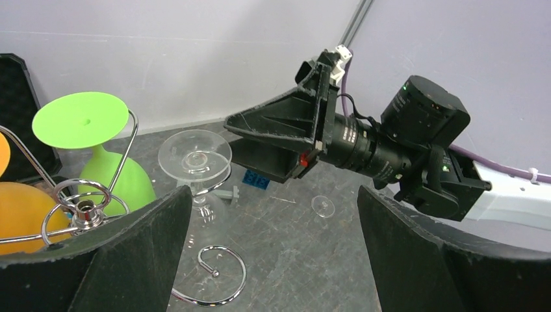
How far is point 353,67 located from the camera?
950mm

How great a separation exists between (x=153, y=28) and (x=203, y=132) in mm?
414

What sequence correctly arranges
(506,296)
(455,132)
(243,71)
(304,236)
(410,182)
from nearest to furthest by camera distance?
(506,296)
(455,132)
(410,182)
(304,236)
(243,71)

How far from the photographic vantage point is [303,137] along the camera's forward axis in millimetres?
262

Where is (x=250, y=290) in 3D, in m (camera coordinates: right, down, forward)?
(-0.056, 0.255, 0.534)

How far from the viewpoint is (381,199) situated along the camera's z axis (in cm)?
11.9

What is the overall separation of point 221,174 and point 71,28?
1.519 ft

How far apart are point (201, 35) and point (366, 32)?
0.527 m

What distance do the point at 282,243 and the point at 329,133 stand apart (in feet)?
1.379

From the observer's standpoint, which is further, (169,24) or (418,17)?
(418,17)

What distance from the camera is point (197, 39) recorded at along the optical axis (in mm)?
651

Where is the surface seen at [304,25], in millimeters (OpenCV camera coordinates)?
(70, -379, 803)

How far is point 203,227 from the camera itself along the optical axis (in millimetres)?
590

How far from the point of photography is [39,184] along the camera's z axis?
0.472 meters

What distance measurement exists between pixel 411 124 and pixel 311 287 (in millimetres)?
433

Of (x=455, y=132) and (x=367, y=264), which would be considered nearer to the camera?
(x=455, y=132)

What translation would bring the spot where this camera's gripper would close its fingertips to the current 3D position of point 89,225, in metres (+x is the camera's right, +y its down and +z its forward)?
(-0.139, 0.032, 0.057)

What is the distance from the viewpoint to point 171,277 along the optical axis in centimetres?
12.0

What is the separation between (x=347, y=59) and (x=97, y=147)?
0.300 metres

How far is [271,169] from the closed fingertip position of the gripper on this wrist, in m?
0.165

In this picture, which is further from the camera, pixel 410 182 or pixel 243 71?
pixel 243 71

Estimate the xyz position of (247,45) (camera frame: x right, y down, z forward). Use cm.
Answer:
(-8.5, -29.7, 74.4)

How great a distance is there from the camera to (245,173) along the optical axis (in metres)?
0.688

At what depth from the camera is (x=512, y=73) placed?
637 millimetres

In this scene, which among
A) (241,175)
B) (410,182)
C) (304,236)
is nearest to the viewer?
(410,182)

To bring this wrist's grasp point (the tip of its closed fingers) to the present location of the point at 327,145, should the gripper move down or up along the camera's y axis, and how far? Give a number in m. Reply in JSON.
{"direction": "up", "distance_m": 0.029}

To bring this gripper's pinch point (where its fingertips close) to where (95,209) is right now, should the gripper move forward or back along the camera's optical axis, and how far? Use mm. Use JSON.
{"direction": "forward", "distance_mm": 58}
